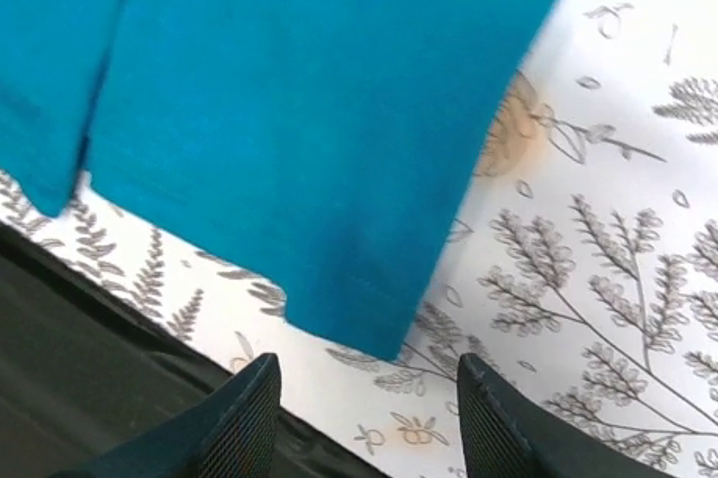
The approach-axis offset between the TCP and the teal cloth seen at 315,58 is 71 millimetres.
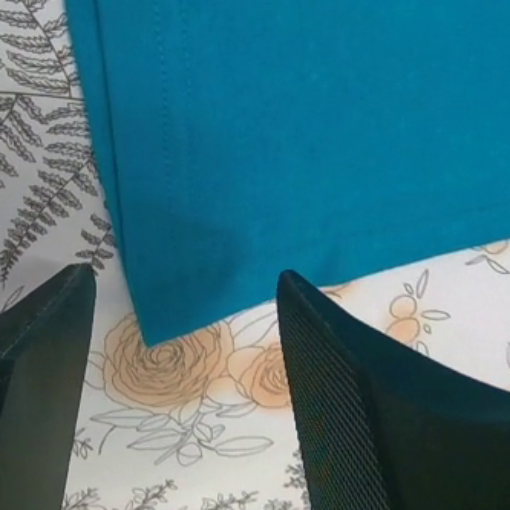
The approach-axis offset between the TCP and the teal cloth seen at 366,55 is 52 millimetres.
